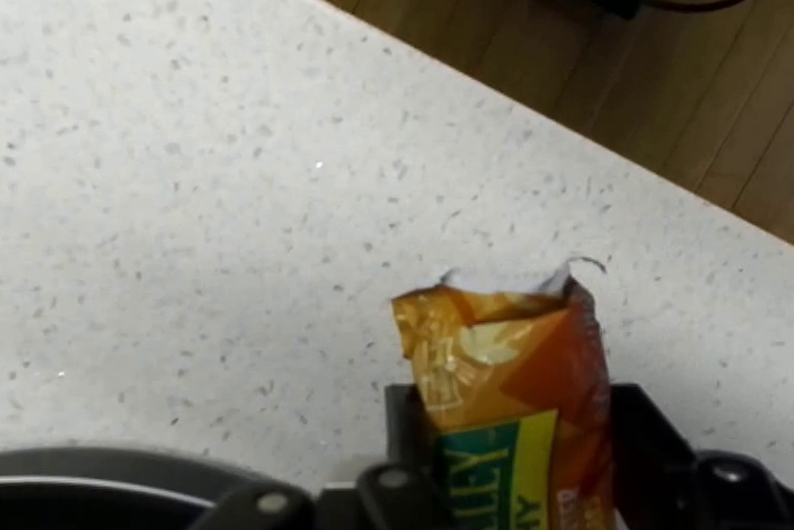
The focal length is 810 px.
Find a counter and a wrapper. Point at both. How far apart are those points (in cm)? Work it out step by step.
Counter: pixel (93, 237), depth ≈ 24.0 cm
Wrapper: pixel (528, 376), depth ≈ 15.3 cm
Offset across the image ≈ 11.8 cm
Depth offset = 24.0 - 15.3 = 8.7 cm
Distance = sqrt(offset across the image^2 + depth offset^2) = sqrt(11.8^2 + 8.7^2) = 14.7 cm
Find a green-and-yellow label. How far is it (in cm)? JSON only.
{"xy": [502, 482], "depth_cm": 15.4}
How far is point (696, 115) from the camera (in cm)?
110.7
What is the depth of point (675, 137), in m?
1.112
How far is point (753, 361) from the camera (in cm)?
26.6
